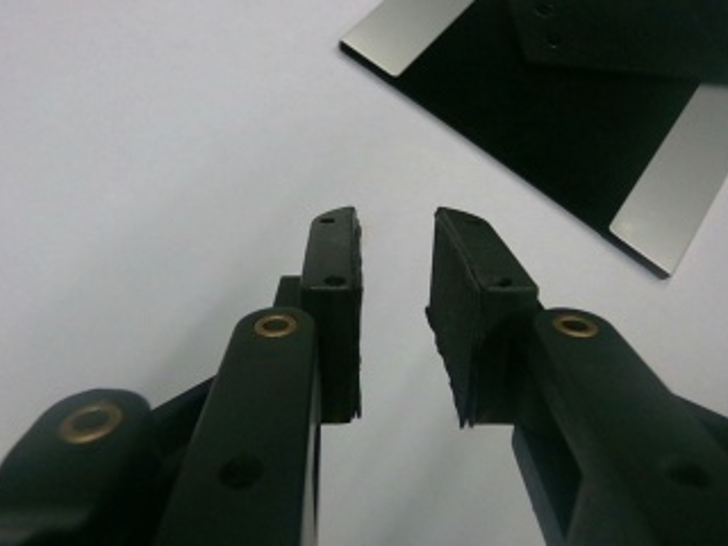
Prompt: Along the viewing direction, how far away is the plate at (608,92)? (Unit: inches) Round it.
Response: 8 inches

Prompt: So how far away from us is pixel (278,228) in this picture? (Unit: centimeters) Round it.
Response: 17 centimeters

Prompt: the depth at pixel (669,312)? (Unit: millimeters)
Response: 181 millimeters

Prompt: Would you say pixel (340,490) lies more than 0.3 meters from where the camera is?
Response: No

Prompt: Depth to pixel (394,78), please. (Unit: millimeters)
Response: 201 millimeters

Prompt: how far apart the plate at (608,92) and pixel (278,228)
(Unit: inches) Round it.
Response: 6 inches

